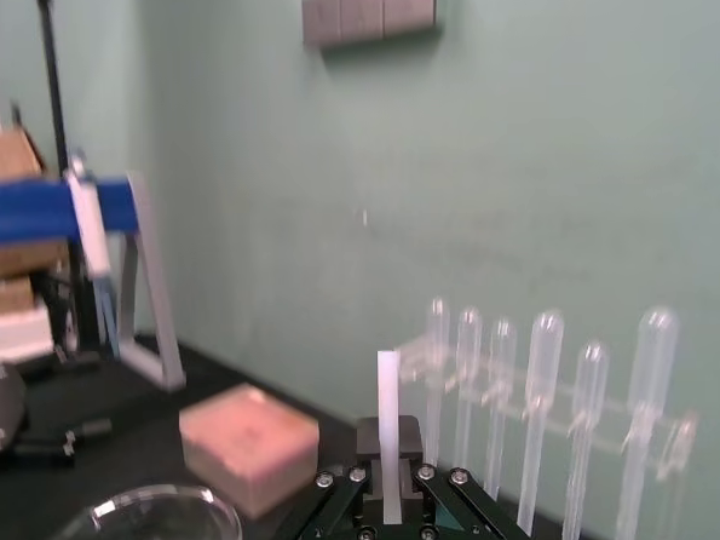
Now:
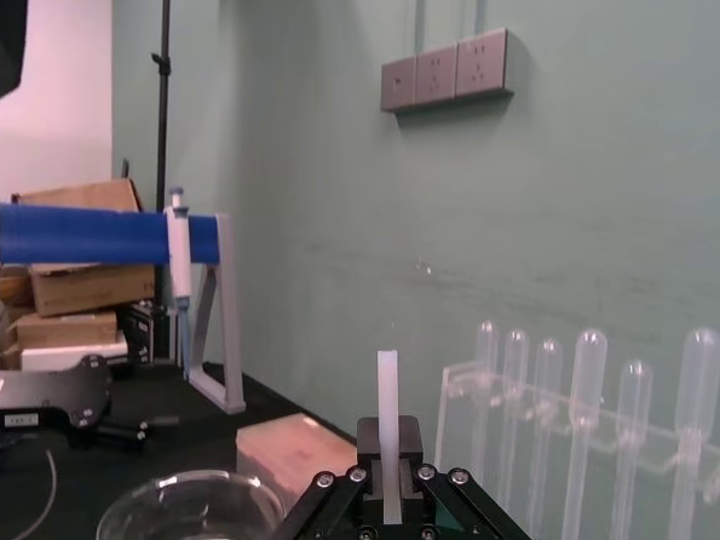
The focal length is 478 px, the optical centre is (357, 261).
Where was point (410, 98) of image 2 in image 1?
[335, 33]
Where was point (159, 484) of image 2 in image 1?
[95, 512]
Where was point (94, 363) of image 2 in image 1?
[2, 374]
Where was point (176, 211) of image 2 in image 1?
[80, 180]
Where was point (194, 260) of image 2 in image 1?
[109, 230]
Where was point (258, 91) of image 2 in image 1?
[163, 23]
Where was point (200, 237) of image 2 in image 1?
[113, 206]
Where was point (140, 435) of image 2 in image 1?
[68, 450]
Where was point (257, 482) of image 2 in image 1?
[209, 495]
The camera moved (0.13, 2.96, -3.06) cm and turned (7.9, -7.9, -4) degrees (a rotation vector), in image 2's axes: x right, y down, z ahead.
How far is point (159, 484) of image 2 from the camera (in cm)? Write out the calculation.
In image 1: (95, 512)
Lens distortion: small
Without the rotation = (95, 512) rotated by (-7.9, 7.9, 4) degrees = (139, 564)
Disparity in y = 564 - 484 = 80 px
Pixels from centre = 564 - 261 = 303 px
Depth = (focal length * move down - pixels from centre * move ahead) / disparity = (478 * 2.96 - 303 * (-3.06)) / 80 = (1414.88 - (-927.18)) / 80 = 2342.06 / 80 = 29.3 cm
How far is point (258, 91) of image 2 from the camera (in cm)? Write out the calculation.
In image 1: (163, 23)
Lens distortion: small
Without the rotation = (163, 23) rotated by (-7.9, 7.9, 4) degrees = (258, 99)
Disparity in y = 99 - 91 = 8 px, too small to triangulate
Estimated depth: about 128.9 cm
